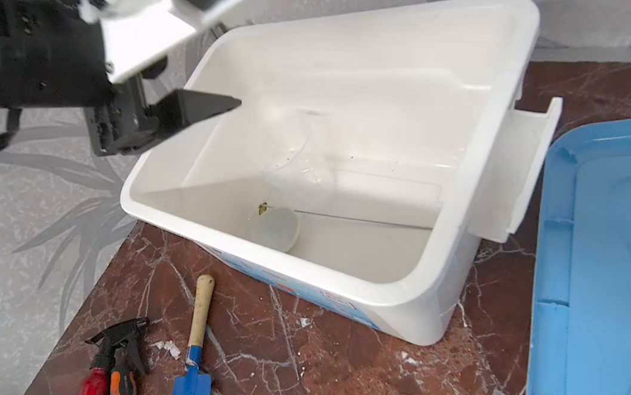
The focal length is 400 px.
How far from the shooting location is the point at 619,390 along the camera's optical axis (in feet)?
1.045

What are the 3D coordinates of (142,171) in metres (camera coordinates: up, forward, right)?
(0.026, 0.410, -0.185)

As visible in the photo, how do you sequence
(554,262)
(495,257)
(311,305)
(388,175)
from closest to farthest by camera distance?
(554,262) < (495,257) < (311,305) < (388,175)

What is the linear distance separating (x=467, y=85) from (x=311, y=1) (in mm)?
353

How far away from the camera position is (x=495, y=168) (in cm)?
28.8

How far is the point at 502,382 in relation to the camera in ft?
1.145

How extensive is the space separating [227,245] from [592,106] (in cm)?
38.4

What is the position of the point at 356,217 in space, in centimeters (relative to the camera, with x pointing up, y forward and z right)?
(-2.4, 48.6, 4.4)

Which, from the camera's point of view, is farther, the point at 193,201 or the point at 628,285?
the point at 193,201

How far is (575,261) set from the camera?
374 millimetres

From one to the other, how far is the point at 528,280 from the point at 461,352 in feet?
0.271

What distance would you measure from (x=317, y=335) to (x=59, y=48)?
1.116 ft

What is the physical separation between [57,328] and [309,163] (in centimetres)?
51.7

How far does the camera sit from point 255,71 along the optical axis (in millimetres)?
494

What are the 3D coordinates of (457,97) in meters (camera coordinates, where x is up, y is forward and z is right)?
(0.081, 0.398, 0.122)

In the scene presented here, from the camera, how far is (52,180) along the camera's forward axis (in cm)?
58.7

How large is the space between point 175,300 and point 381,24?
39.4 cm

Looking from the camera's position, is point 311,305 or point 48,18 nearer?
point 48,18

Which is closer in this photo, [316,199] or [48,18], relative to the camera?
[48,18]

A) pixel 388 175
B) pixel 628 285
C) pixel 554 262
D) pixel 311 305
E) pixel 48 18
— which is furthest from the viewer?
pixel 388 175

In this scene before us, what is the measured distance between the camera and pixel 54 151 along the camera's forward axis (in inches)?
22.92

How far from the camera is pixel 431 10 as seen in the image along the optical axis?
35.2 centimetres

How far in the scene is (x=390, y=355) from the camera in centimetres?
39.0
